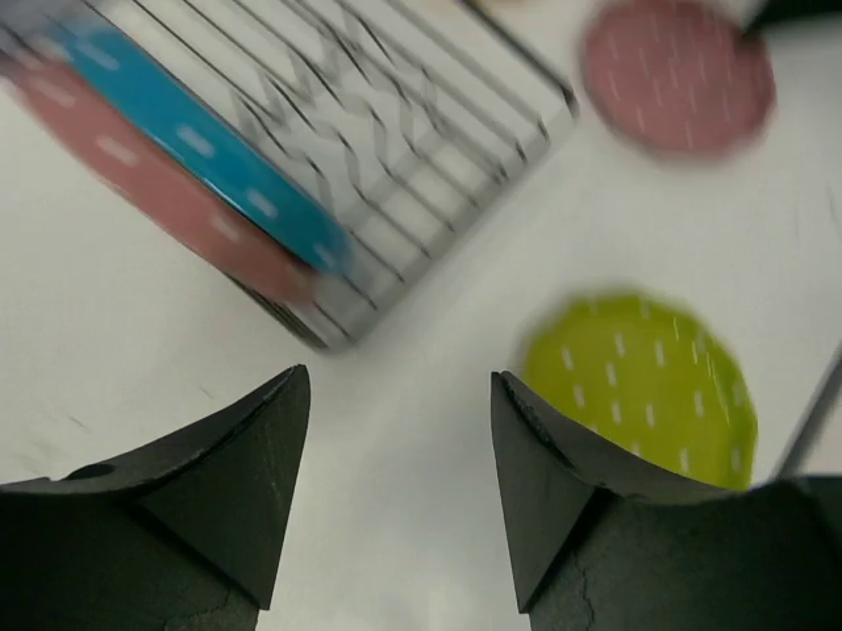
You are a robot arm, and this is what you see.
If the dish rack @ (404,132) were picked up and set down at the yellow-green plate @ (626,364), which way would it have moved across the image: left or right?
right
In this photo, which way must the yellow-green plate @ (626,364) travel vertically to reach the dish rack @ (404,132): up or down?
up
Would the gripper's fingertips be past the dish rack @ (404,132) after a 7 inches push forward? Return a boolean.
false
